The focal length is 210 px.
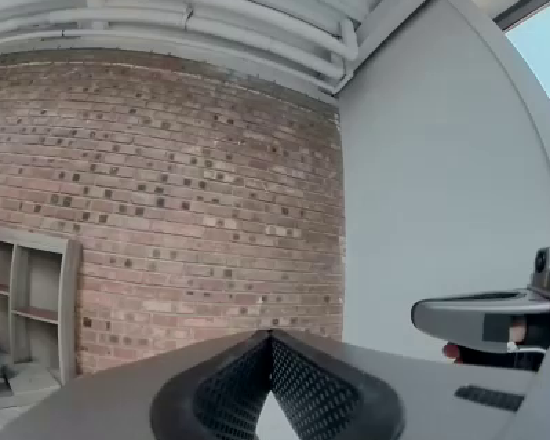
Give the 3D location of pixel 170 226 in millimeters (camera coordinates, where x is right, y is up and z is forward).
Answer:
(-472, -28, 879)

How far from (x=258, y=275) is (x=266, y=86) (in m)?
1.22

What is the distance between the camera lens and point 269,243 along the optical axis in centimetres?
105.4

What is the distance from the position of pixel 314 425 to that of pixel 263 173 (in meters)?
1.13

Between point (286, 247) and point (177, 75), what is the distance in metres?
1.21

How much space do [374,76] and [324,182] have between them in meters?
0.89

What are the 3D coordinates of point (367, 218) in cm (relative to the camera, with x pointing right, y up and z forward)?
(53.8, 1.2, 116.3)

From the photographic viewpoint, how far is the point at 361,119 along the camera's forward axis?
131.9 cm

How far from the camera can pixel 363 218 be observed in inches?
46.70

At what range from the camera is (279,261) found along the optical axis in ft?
3.46

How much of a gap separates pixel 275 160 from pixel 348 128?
670 millimetres

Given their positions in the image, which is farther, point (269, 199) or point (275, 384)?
point (269, 199)

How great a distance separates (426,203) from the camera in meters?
0.87

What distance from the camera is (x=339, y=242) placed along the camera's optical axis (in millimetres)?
1239

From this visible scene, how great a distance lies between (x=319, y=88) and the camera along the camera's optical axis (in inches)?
59.35

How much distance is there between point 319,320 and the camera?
107.2cm

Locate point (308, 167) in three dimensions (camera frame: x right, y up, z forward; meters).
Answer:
(0.204, 0.324, 1.264)

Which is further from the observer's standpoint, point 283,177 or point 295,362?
point 283,177

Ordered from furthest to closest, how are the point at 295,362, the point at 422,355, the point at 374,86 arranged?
the point at 374,86 > the point at 422,355 > the point at 295,362

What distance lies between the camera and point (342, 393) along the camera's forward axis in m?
0.05

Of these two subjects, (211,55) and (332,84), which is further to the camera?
(332,84)

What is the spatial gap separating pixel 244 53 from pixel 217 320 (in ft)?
4.95

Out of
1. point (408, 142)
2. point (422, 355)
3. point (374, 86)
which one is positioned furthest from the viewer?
point (374, 86)
